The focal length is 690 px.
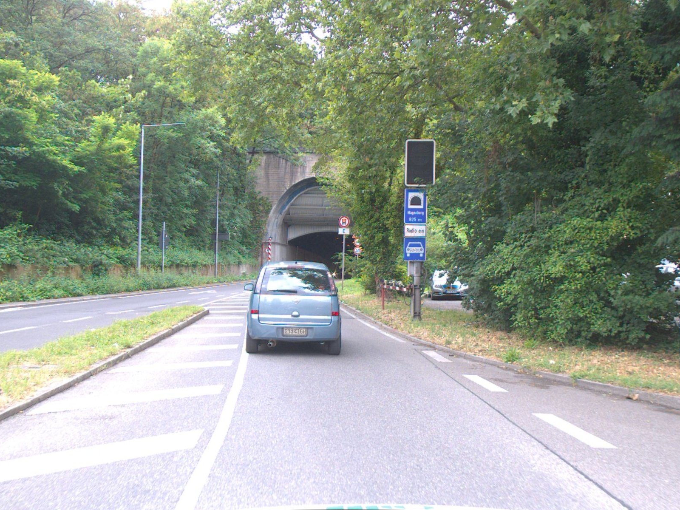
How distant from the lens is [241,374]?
964cm

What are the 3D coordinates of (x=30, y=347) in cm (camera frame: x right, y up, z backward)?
(-537, -154, -1197)

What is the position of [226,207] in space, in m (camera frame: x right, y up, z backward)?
(-9.69, 3.89, -58.74)

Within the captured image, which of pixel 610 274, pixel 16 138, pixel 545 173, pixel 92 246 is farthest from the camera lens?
pixel 92 246

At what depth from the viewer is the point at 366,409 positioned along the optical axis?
758 centimetres

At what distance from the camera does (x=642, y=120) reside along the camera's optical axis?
1209 cm

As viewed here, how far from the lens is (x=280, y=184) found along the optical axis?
7275 cm

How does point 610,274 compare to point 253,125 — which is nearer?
point 610,274

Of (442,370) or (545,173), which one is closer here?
(442,370)

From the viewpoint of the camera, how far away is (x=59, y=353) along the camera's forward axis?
32.8ft

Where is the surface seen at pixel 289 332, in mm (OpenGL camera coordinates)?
(-820, -1194, -11075)

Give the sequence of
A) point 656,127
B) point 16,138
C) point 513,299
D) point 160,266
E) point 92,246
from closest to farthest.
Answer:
1. point 656,127
2. point 513,299
3. point 16,138
4. point 92,246
5. point 160,266

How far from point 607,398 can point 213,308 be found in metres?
16.3

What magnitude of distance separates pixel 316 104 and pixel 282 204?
53.5 meters

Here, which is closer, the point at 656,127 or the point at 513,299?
the point at 656,127

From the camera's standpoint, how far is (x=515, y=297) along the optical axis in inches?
519

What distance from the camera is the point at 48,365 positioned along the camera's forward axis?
9025 mm

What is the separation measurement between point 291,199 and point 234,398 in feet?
223

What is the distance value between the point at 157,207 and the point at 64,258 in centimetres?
1659

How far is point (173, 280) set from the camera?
38990 millimetres

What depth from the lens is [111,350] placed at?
10.6 metres

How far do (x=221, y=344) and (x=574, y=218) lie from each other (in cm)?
695

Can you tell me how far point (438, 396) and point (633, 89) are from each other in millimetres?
6788
